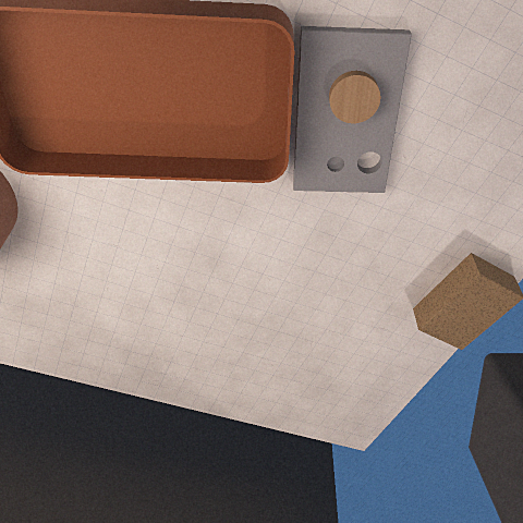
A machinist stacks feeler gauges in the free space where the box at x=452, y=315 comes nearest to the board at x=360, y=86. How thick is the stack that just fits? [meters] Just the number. 0.11
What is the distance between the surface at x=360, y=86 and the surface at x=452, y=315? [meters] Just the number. 0.24
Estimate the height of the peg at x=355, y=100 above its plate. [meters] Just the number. 0.01
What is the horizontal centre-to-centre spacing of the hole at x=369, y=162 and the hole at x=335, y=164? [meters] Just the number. 0.03
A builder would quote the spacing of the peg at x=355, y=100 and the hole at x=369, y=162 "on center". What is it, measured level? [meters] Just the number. 0.06
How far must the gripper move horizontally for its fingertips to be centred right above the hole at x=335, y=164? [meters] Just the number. 0.15
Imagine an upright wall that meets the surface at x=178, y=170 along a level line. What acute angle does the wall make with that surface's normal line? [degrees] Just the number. 90
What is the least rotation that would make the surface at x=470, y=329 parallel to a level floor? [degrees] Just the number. 0
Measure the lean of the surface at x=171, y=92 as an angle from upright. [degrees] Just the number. 90
